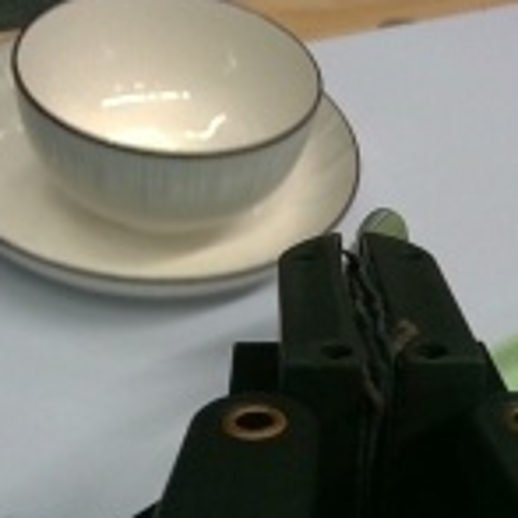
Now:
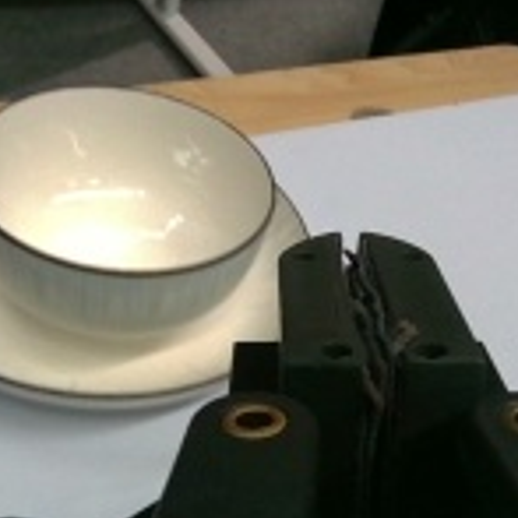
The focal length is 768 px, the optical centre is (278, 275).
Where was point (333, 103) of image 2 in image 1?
[359, 16]
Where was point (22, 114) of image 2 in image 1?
[65, 17]
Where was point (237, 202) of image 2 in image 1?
[282, 94]
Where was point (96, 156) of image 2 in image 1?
[138, 59]
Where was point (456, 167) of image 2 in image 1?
[489, 69]
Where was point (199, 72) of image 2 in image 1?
hidden
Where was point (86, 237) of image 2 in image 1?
[133, 141]
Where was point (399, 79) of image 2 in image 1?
out of view
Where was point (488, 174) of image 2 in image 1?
out of view
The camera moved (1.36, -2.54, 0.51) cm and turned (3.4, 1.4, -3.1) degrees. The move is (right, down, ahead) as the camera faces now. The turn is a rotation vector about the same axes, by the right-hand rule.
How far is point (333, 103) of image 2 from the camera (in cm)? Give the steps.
In image 1: (359, 16)
Lens distortion: small
Corrected for the turn = (359, 16) rotated by (-3.4, -1.4, 3.1) degrees = (351, 70)
Parallax in y = 70 − 103 = -33 px
Pixels from centre = 70 − 275 = -205 px
Depth = (focal length × move down − pixels from centre × move ahead) / parallax = (768 × (-2.54) − (-205) × 0.51) / (-33) = (-1950.72 − (-104.55)) / (-33) = -1846.17 / (-33) = 55.9 cm
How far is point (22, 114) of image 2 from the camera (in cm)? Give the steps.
In image 1: (65, 17)
Lens distortion: small
Corrected for the turn = (65, 17) rotated by (-3.4, -1.4, 3.1) degrees = (62, 54)
Parallax in y = 54 − 114 = -60 px
Pixels from centre = 54 − 275 = -221 px
Depth = (focal length × move down − pixels from centre × move ahead) / parallax = (768 × (-2.54) − (-221) × 0.51) / (-60) = (-1950.72 − (-112.71)) / (-60) = -1838.01 / (-60) = 30.6 cm
